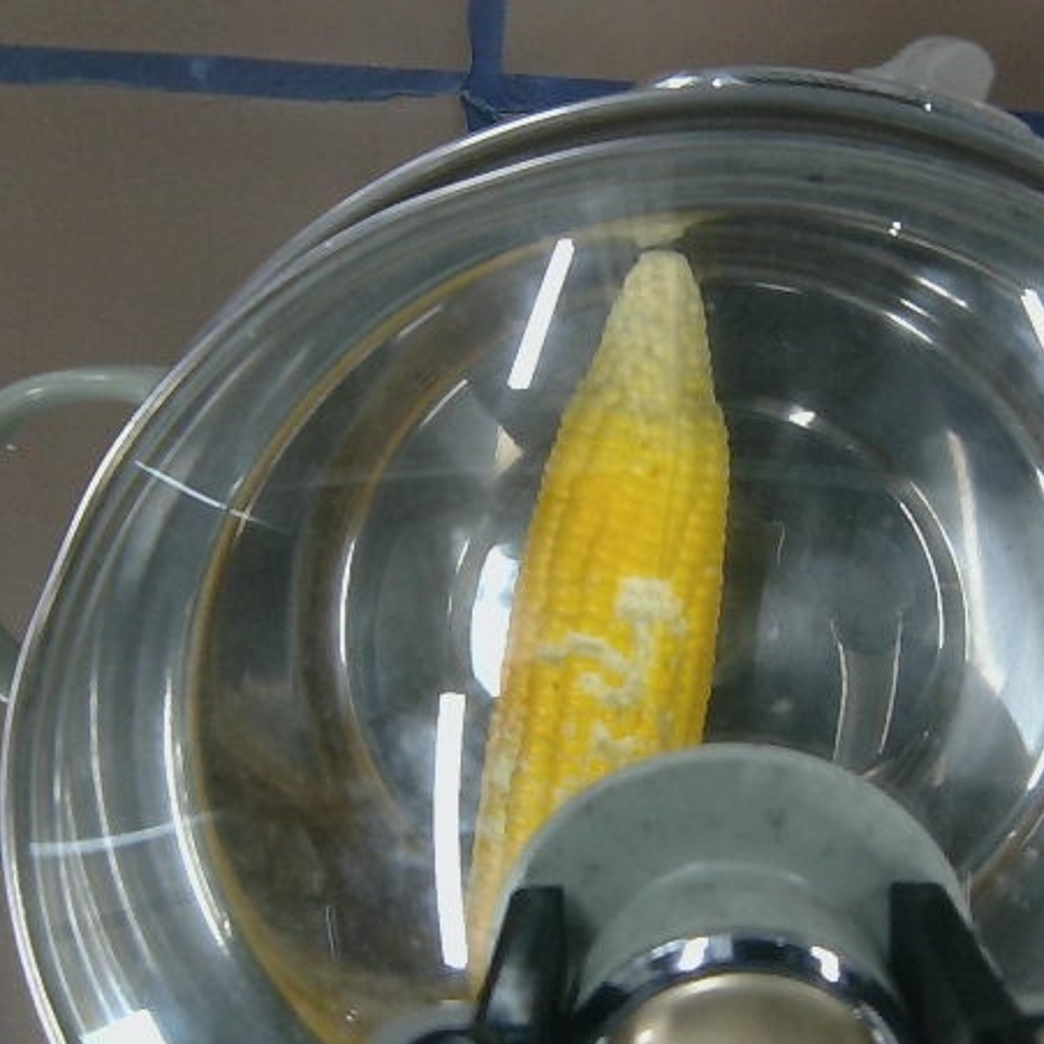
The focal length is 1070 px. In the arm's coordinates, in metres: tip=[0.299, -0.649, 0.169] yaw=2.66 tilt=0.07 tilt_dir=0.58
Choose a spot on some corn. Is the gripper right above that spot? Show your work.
Corn: pixel (607, 665)
Going straight down, the gripper lands at: (713, 749)
Error right in the image ≈ -0.022 m
Error up in the image ≈ 0.026 m
Image right, in the arm's axes = (cos(yaw), sin(yaw)) = (cos(2.66), sin(2.66)) = (-0.886, 0.463)
Image up, in the arm's axes = (-sin(yaw), cos(yaw)) = (-0.463, -0.886)
Move = error right × image right + error up × image up = -0.022 × (-0.886, 0.463) + 0.026 × (-0.463, -0.886) = (0.007, -0.033) m
New position = tip + move = (0.299, -0.649) + (0.007, -0.033) = (0.306, -0.682) m
Distance to move = √(0.007² + (-0.033)²) = 0.034 m
Lined up (within 0.02 m)? 0.034 ≥ 0.02, so no
